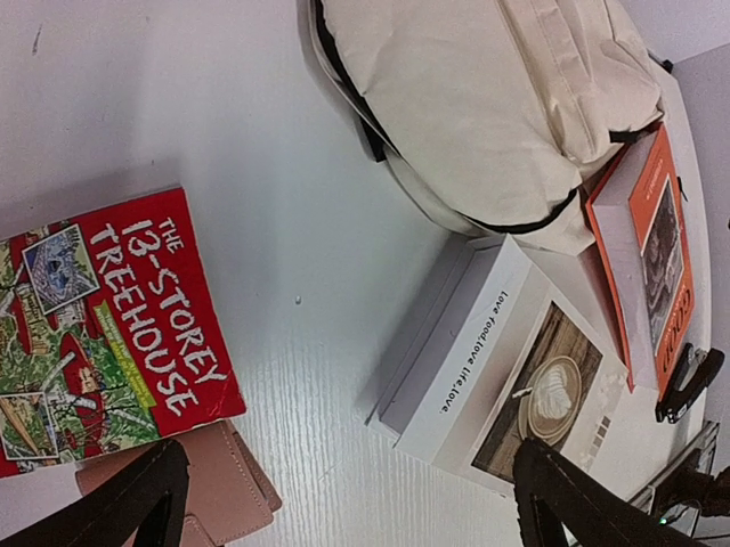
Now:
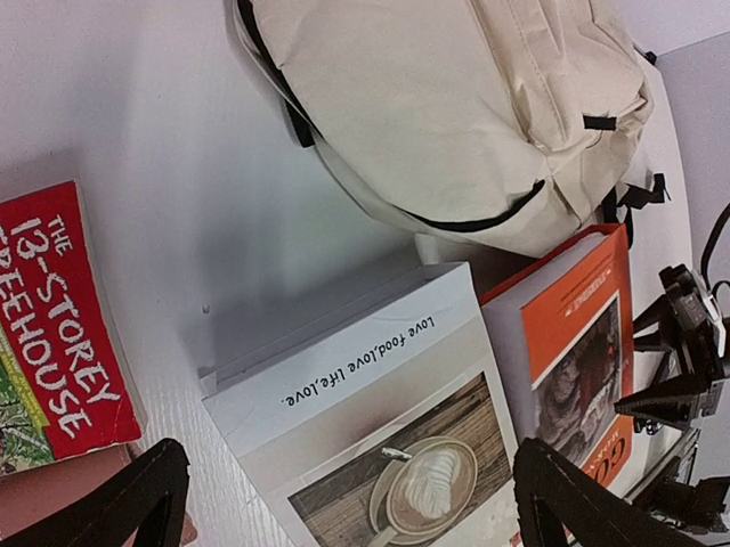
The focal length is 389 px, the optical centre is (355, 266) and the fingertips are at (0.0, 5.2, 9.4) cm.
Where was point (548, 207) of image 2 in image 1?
[580, 212]
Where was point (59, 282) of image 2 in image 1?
[171, 276]
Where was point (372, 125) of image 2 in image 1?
[440, 145]
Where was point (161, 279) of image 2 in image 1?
[259, 275]
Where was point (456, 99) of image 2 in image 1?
[507, 121]
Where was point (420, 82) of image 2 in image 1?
[478, 107]
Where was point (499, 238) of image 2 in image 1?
[543, 239]
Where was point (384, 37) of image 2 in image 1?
[447, 68]
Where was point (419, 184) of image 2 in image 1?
[478, 194]
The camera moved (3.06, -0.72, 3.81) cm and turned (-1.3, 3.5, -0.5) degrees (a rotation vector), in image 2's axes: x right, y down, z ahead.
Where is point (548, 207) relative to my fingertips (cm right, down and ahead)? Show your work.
Match in image 1: (580, 212)
Lens distortion: too large to triangulate
Estimated depth ≈ 26.0 cm
Right of the camera ≈ 14.2 cm
Down from the camera ≈ -4.3 cm
Offset = (right, down, depth) - fingertips = (14.2, -4.3, 26.0) - (0.0, 5.2, 9.4) = (14.2, -9.5, 16.6) cm
Between the fingers? no
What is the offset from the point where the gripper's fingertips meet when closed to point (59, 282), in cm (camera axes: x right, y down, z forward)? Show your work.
Match in image 1: (171, 276)
Lens distortion: too large to triangulate
Estimated depth ≈ 14.7 cm
Right of the camera ≈ -14.0 cm
Down from the camera ≈ 0.7 cm
Offset = (right, down, depth) - fingertips = (-14.0, 0.7, 14.7) - (0.0, 5.2, 9.4) = (-14.0, -4.5, 5.3) cm
Between the fingers? no
